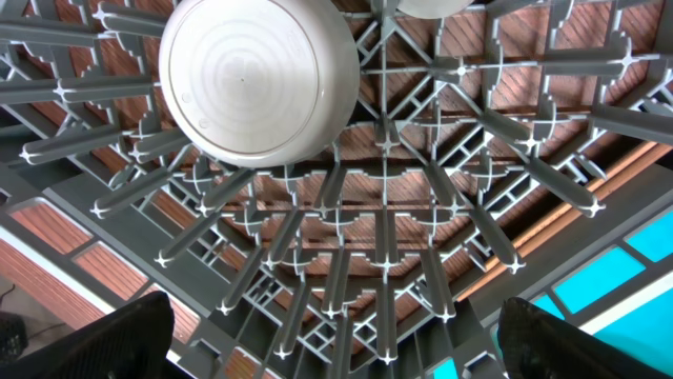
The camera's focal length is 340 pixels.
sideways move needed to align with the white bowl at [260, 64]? Estimate: 3.9 cm left.
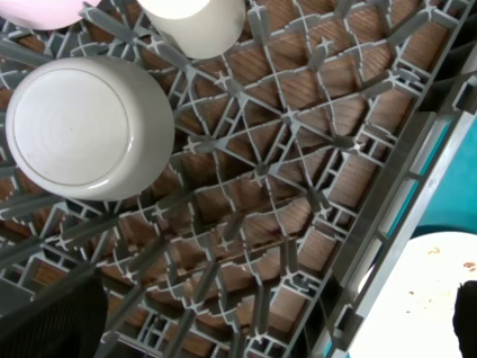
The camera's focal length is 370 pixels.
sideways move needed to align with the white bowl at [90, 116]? Estimate: 13.1 cm left.
